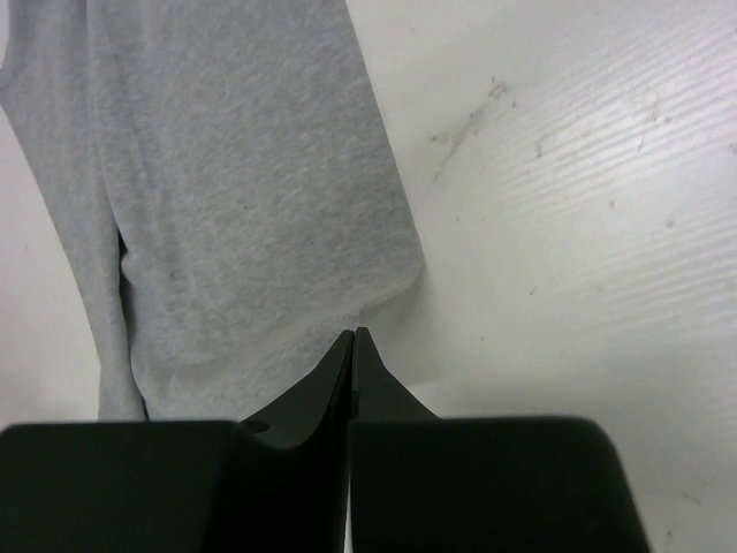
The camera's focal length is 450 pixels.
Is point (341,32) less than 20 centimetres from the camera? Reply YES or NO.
NO
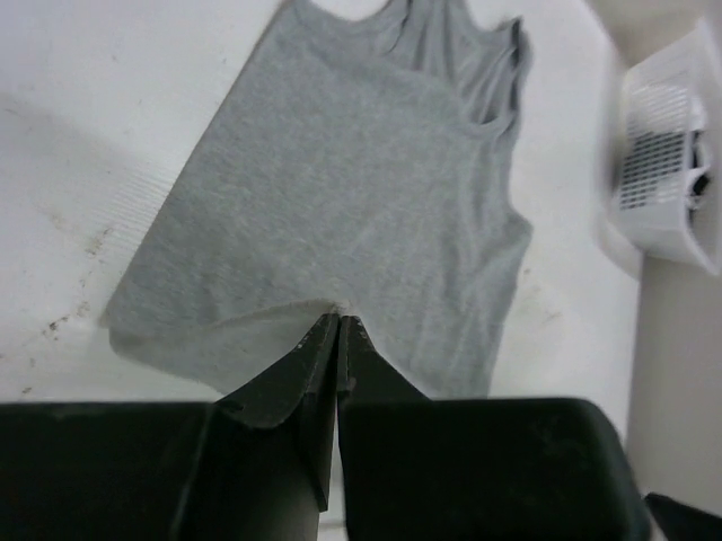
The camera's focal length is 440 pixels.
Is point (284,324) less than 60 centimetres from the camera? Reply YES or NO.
YES
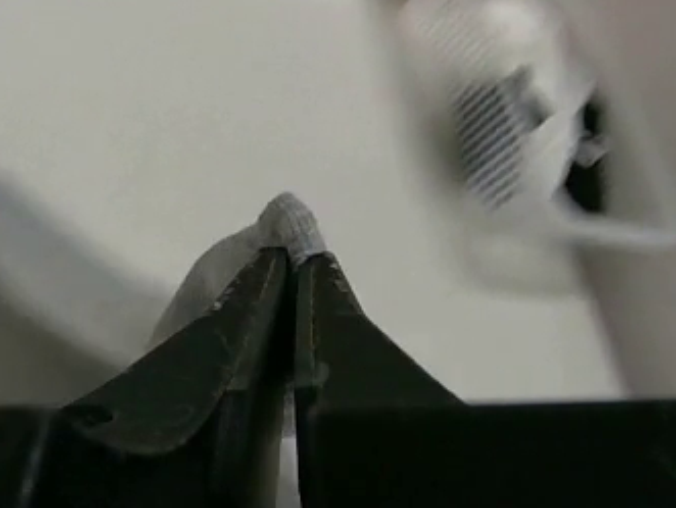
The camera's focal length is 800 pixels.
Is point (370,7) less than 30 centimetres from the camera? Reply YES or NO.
NO
